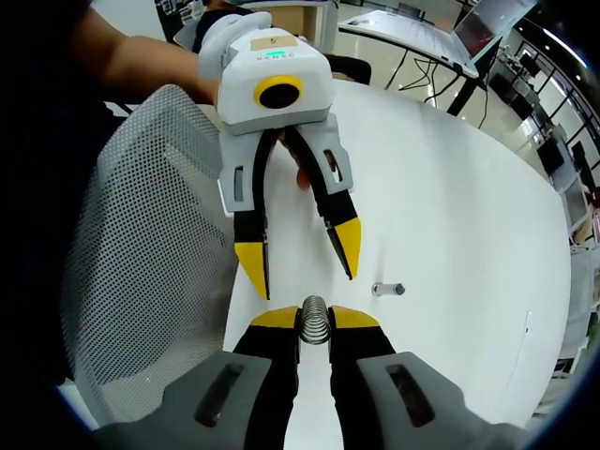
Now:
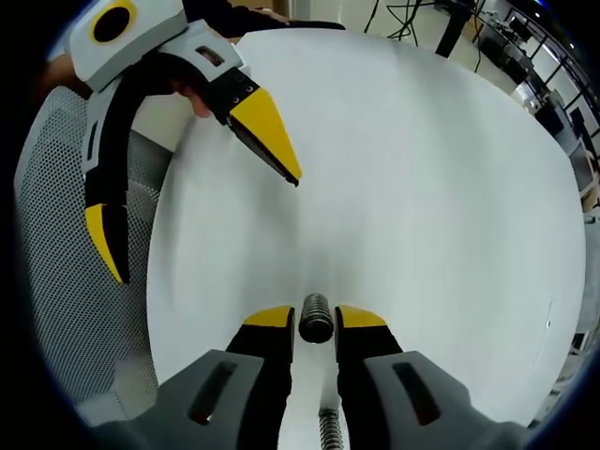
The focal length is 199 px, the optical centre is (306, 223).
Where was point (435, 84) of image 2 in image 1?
[448, 146]
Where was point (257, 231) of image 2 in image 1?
hidden
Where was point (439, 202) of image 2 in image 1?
[442, 232]
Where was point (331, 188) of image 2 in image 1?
[383, 219]
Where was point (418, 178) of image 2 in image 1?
[431, 217]
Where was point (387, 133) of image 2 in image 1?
[415, 186]
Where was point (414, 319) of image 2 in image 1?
[426, 300]
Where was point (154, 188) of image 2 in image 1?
hidden
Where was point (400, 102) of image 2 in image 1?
[424, 163]
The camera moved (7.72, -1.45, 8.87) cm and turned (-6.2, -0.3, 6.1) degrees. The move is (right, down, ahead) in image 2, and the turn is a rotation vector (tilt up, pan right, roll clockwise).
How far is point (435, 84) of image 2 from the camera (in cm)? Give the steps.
Match in image 1: (448, 146)
Lens distortion: too large to triangulate
Depth ≈ 18.0 cm
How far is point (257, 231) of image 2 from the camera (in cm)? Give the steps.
Match in image 1: hidden, so can't triangulate
Depth ≈ 14.2 cm
